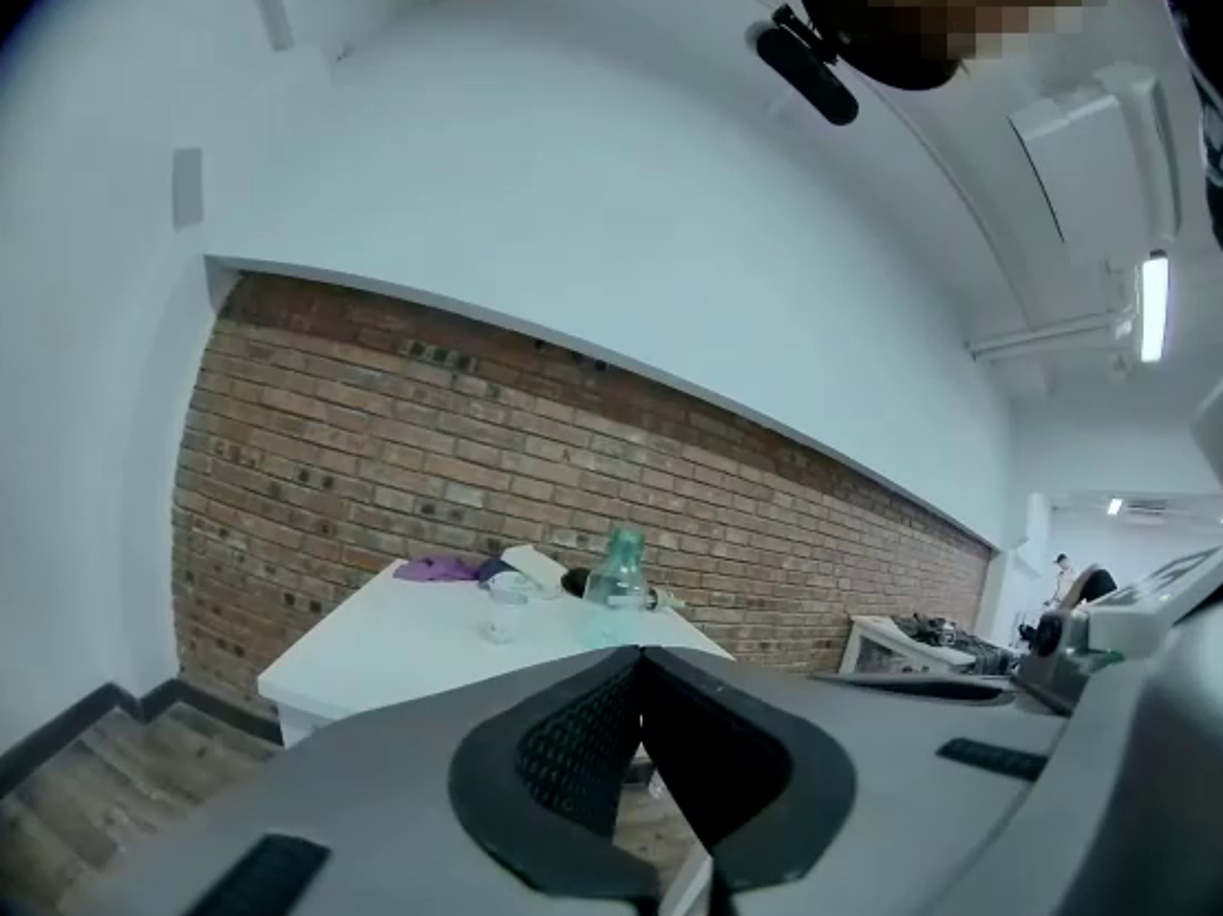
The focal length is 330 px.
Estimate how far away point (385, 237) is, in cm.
59.4
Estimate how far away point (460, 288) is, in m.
0.678
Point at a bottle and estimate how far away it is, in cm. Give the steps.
Position in the image: (617, 590)
Edge pixels: (586, 587), (647, 587)
Size in the image = 647 - 586 = 61 px
Actual size ~ 12.1 cm
Depth = focal length * actual size / size in the image = 330 * 12.1 / 61 = 65.5 cm
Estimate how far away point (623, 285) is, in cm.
82.7
